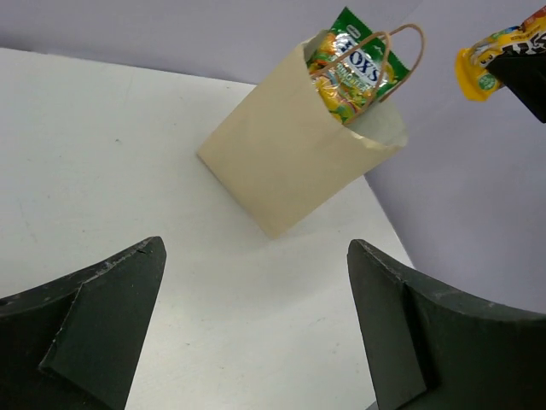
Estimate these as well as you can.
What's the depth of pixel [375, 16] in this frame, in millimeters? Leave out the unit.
773
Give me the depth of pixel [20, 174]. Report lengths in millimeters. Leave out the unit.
430
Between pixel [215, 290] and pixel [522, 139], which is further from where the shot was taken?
pixel [522, 139]
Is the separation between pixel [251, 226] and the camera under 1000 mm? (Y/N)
Y.
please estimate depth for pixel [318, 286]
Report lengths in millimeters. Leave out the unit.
613
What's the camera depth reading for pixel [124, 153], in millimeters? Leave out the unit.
528
